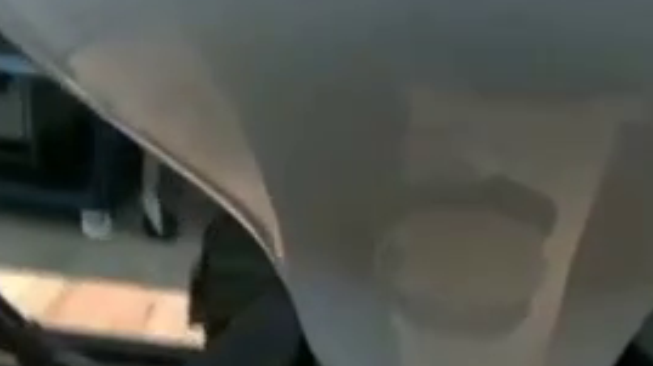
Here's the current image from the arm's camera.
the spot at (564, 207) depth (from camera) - 0.057 m.
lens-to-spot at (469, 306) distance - 0.065 m.
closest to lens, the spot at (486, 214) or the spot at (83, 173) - The spot at (486, 214).
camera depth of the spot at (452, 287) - 0.064 m.
